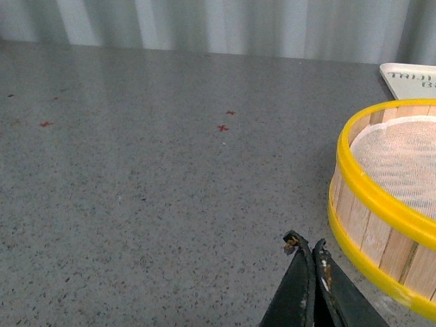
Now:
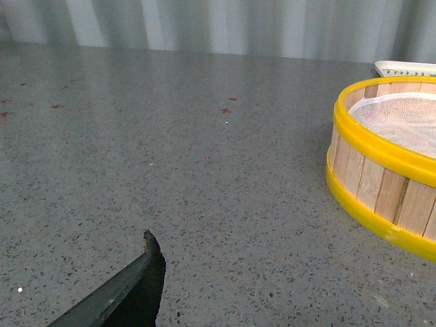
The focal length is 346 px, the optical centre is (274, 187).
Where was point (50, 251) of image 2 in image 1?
[34, 316]
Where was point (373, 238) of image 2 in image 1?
[377, 294]
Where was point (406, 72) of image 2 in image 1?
[412, 76]
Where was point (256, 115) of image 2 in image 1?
[255, 133]
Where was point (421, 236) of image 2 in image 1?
[429, 300]
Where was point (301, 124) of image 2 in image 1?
[302, 144]
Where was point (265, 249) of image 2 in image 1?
[263, 311]
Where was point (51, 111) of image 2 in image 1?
[39, 130]
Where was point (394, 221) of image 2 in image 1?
[401, 281]
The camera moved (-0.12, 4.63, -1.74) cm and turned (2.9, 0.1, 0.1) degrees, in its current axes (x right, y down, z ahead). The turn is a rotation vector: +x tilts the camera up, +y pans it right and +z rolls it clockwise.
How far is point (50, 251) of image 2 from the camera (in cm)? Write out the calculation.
Match in image 1: (34, 316)
Lens distortion: small
Without the rotation = (34, 316) rotated by (-2.9, -0.1, -0.1) degrees = (28, 337)
Disparity in y = 337 - 251 = 86 px
Pixels from centre = 337 - 187 = 150 px
Depth = (focal length × move down - pixels from centre × move ahead) / disparity = (346 × 4.63 - 150 × (-1.74)) / 86 = (1601.98 - (-261)) / 86 = 1862.98 / 86 = 21.7 cm
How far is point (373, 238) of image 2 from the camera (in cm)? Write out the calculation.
Match in image 1: (377, 294)
Lens distortion: small
Without the rotation = (377, 294) rotated by (-2.9, -0.1, -0.1) degrees = (378, 313)
Disparity in y = 313 - 238 = 75 px
Pixels from centre = 313 - 187 = 126 px
Depth = (focal length × move down - pixels from centre × move ahead) / disparity = (346 × 4.63 - 126 × (-1.74)) / 75 = (1601.98 - (-219.24)) / 75 = 1821.22 / 75 = 24.3 cm
